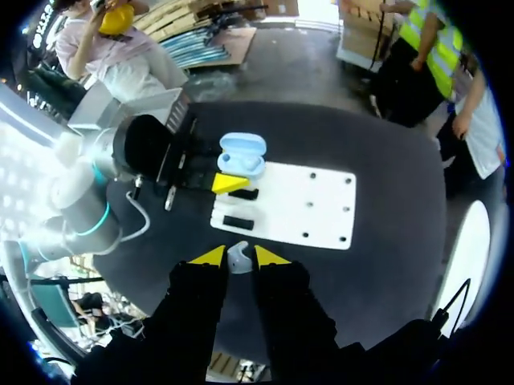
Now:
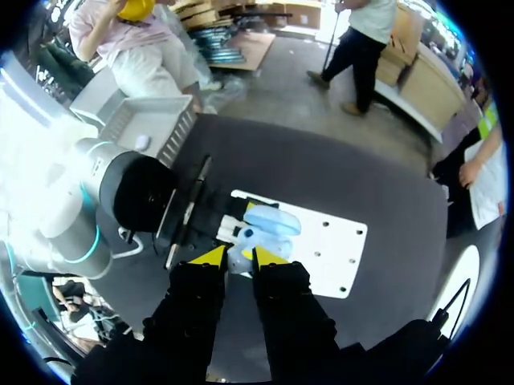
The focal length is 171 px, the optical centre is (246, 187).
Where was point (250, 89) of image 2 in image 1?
[239, 82]
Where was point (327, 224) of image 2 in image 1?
[314, 175]
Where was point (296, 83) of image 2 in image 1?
[282, 70]
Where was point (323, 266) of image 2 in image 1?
[318, 217]
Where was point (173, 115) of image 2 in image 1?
[166, 108]
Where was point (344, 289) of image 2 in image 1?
[344, 239]
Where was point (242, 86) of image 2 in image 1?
[231, 80]
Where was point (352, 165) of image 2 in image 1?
[332, 123]
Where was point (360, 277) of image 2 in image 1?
[358, 227]
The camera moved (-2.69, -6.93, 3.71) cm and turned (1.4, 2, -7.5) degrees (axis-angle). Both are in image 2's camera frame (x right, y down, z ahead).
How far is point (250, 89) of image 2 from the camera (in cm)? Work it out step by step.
In image 1: (239, 82)
Lens distortion: too large to triangulate
Estimated depth ≈ 139.8 cm
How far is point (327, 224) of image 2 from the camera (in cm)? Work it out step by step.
In image 1: (314, 175)
Lens distortion: too large to triangulate
Estimated depth ≈ 29.9 cm
